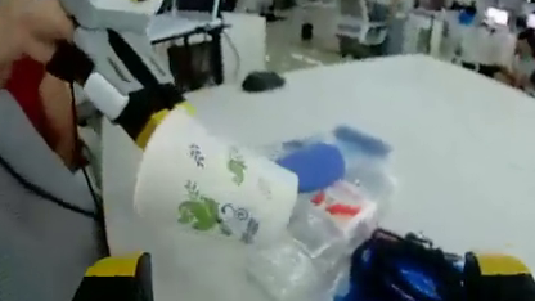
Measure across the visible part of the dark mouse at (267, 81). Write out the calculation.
Real span ~ 9.3 cm
Edge pixels: (243, 81), (284, 81)
Span in pixels = 284 - 243 = 41 px
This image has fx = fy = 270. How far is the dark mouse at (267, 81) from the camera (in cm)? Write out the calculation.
Distance = focal length * real span / span in pixels = 270 * 9.3 / 41 = 61.2 cm
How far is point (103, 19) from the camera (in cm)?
13.8
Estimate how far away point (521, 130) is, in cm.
49.1
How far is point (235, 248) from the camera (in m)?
0.240
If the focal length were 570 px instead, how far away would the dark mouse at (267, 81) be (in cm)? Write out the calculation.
Distance = focal length * real span / span in pixels = 570 * 9.3 / 41 = 129.3 cm
